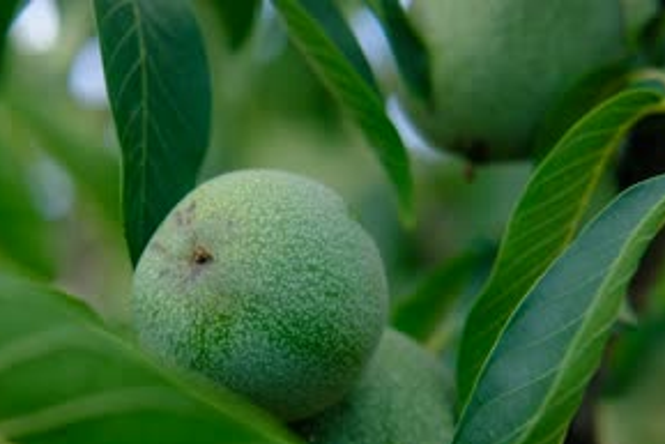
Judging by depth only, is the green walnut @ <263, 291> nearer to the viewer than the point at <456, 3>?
Yep.

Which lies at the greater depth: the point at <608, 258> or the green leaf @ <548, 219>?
The green leaf @ <548, 219>.

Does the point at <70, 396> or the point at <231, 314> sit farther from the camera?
The point at <231, 314>.

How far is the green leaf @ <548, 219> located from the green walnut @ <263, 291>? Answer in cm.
5.8cm.

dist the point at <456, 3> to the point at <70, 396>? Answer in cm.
19.7cm.

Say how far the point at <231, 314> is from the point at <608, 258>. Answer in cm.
7.0cm.

